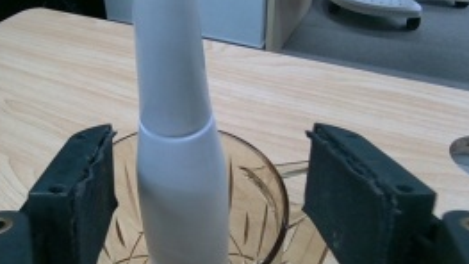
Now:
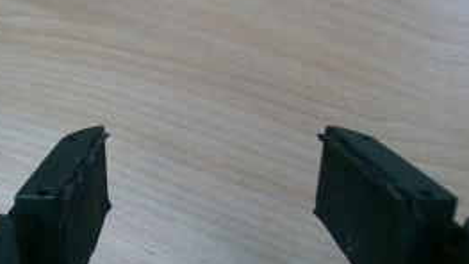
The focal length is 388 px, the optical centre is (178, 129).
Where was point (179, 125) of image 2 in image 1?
out of view
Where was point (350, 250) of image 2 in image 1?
on the gripper
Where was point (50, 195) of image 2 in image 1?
on the gripper
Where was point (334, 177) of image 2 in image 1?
on the gripper
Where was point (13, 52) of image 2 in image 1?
out of view
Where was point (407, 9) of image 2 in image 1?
out of view
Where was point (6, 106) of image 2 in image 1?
out of view
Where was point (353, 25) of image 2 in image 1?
out of view
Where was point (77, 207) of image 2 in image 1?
on the gripper
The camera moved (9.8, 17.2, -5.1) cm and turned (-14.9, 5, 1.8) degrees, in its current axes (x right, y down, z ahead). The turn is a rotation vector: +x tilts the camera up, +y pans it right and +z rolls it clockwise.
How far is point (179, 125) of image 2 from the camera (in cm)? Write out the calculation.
In image 1: out of view, so can't triangulate
Depth by eye ≈ 17.2 cm
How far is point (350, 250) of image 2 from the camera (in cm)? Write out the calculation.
In image 1: it moves with the camera, so can't triangulate
Depth by eye ≈ 8.7 cm
